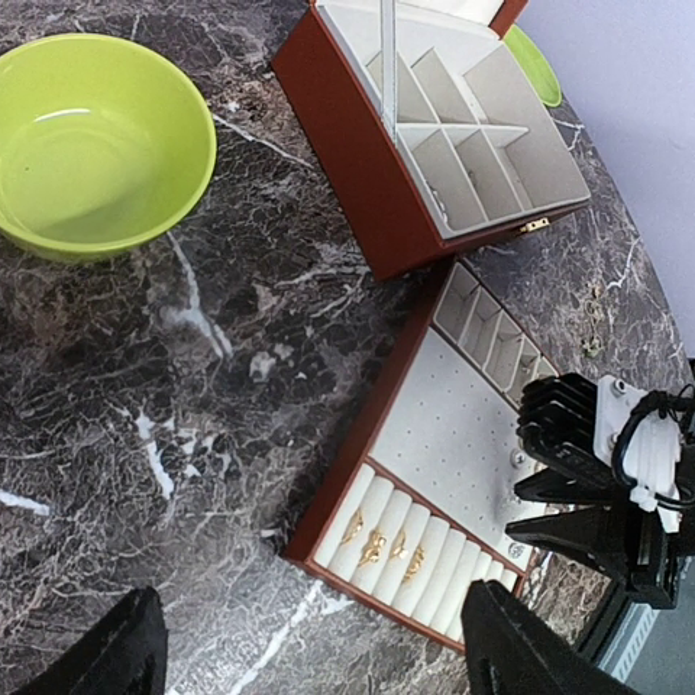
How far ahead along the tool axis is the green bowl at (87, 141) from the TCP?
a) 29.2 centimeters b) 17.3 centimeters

b)

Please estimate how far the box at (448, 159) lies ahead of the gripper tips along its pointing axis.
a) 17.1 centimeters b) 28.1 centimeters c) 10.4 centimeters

b)

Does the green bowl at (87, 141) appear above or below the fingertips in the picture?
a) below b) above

b)

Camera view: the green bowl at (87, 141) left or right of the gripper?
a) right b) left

b)

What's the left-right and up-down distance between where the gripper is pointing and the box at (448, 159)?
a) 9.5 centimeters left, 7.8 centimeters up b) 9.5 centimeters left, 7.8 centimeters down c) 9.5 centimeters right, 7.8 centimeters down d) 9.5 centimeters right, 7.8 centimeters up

d)

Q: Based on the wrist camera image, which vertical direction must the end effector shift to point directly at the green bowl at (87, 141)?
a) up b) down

a)

